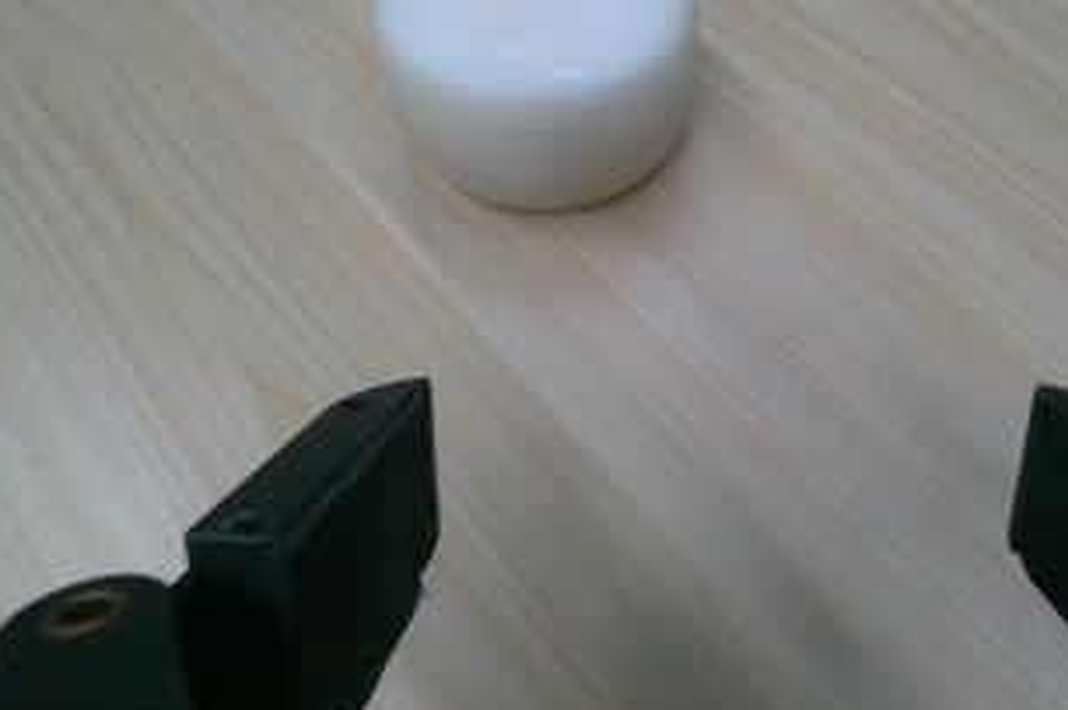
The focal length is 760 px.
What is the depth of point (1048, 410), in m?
0.087
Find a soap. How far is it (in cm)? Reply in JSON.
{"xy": [537, 61], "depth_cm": 13.8}
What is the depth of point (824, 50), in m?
0.189
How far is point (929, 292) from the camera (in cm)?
16.2
